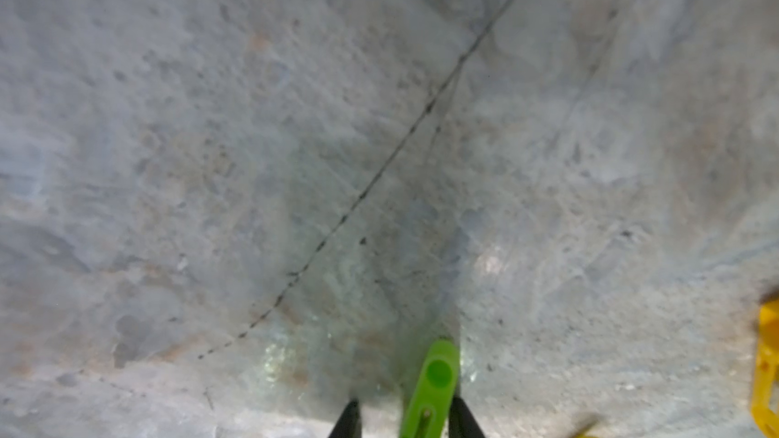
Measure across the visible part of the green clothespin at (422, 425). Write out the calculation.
Physical size ≈ 1.1 cm
Edge pixels: (403, 419), (442, 432)
Size in pixels = √((442 − 403)² + (432 − 419)²) = 41 px
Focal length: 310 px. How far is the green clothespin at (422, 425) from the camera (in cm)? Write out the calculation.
Distance from the camera = focal length × physical size ÷ size in pixels = 310 × 1.1 ÷ 41 = 8.3 cm
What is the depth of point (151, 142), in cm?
5.9
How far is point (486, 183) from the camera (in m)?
0.066
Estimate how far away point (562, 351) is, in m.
0.089
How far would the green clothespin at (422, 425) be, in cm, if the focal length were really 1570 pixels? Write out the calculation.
Distance from the camera = focal length × physical size ÷ size in pixels = 1570 × 1.1 ÷ 41 = 42.1 cm
